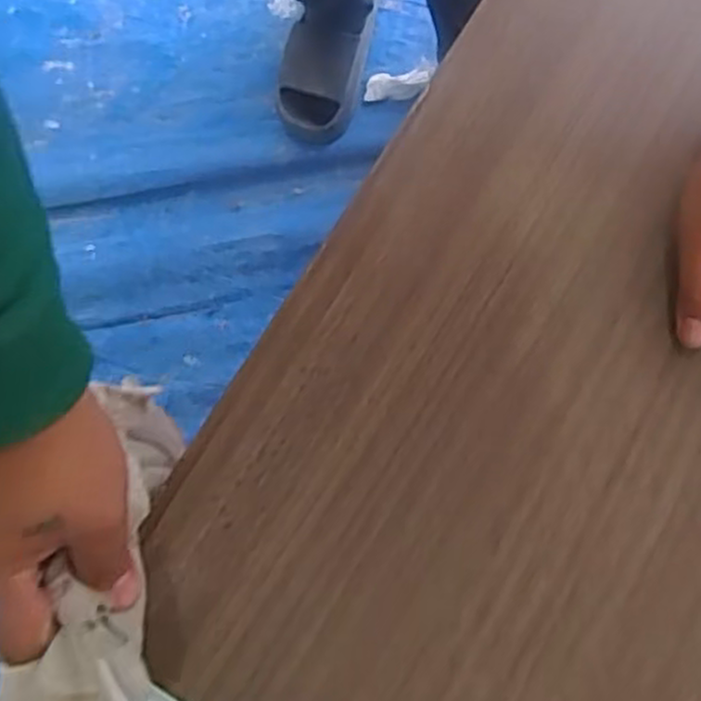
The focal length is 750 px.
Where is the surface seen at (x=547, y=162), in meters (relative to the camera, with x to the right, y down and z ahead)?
(0.119, -0.113, 0.419)

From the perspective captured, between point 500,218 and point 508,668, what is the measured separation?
23.7 cm

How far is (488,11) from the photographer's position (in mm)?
427

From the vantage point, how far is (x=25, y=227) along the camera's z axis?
1.144 ft

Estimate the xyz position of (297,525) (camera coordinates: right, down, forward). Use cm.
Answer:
(-2.2, 8.8, 43.1)

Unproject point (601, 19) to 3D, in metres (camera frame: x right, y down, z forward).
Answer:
(0.156, -0.206, 0.418)

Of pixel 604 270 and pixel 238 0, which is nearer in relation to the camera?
pixel 604 270

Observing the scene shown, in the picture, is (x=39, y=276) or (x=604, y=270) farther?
(x=604, y=270)

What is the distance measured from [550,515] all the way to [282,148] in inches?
32.26

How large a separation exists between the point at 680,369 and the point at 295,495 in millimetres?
221

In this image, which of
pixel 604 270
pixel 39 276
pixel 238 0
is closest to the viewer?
pixel 39 276

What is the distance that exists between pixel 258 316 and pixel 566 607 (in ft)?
2.459

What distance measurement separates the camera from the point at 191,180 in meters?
1.120

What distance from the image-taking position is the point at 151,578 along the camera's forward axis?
437 millimetres

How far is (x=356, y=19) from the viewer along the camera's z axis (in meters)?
1.041

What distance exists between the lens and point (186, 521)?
437mm

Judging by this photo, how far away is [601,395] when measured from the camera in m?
0.403

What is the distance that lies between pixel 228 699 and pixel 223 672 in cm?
1.2

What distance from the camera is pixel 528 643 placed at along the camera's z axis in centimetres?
40.3

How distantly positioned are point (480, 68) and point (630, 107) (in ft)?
0.312

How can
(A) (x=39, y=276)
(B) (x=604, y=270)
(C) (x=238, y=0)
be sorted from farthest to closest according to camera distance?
1. (C) (x=238, y=0)
2. (B) (x=604, y=270)
3. (A) (x=39, y=276)

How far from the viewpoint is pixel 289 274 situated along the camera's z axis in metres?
1.082

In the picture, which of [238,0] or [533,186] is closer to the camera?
[533,186]
